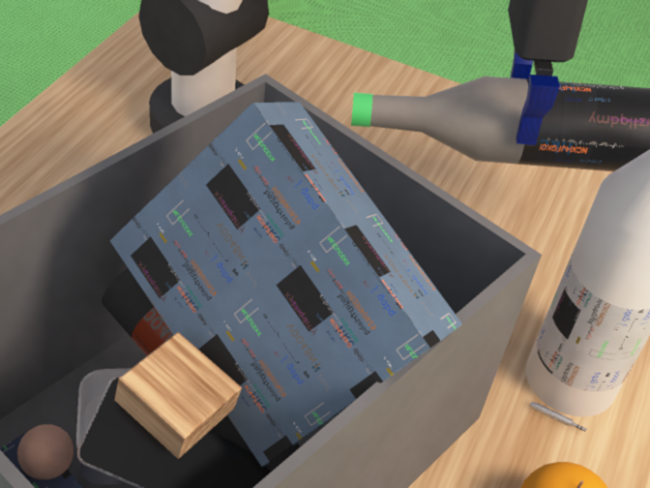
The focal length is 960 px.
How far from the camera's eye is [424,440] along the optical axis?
0.780 m

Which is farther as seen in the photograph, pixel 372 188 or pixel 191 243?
pixel 372 188

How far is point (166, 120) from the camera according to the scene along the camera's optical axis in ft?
3.577

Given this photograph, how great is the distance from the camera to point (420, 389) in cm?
68.9

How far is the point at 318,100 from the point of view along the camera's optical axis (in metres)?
1.203

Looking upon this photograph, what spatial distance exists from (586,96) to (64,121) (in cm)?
61.0

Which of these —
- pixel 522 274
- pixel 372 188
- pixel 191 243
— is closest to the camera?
pixel 191 243

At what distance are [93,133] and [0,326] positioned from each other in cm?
40.5

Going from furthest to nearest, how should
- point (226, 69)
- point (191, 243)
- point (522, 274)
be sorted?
point (226, 69), point (522, 274), point (191, 243)

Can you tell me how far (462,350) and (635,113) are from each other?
0.274 m

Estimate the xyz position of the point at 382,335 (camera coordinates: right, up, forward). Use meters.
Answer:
(0.038, -0.060, 0.627)

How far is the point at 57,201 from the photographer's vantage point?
0.730 m

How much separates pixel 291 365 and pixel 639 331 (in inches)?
13.01

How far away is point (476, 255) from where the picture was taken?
2.530 feet

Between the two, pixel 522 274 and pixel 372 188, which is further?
pixel 372 188

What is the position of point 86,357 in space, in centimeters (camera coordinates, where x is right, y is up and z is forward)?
(-22.1, -10.5, 88.0)

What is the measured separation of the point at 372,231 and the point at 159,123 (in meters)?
0.504

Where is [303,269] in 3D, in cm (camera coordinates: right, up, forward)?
(-1.5, -1.7, 64.5)

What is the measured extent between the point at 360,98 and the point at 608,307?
27.9 centimetres

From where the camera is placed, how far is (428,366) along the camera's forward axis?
0.673 meters

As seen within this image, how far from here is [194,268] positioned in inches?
26.83

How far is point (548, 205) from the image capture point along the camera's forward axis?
1.107 meters

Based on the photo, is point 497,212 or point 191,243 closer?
point 191,243
